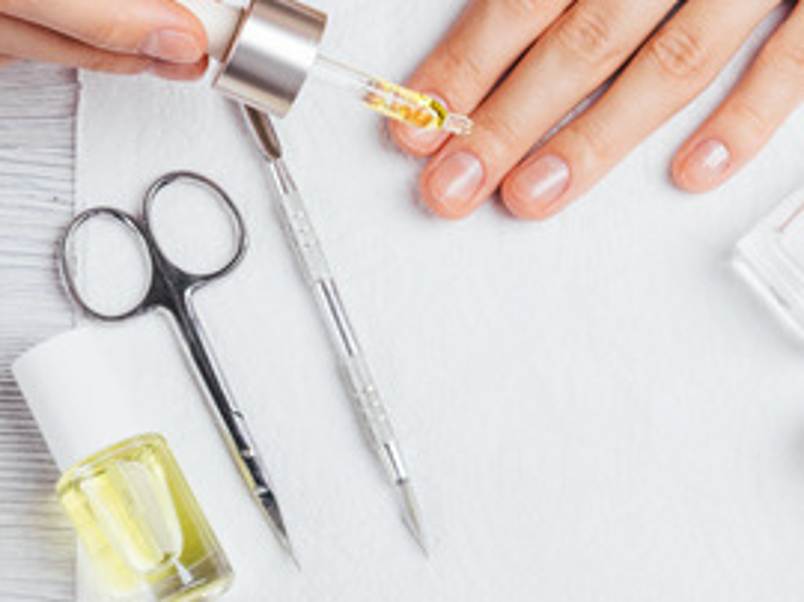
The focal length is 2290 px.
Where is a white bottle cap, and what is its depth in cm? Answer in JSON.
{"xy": [75, 397], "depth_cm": 51.1}
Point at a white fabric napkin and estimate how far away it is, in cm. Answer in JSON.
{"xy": [561, 338], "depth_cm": 53.3}
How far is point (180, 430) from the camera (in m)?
0.532
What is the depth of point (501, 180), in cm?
53.1
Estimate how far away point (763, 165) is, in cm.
53.9
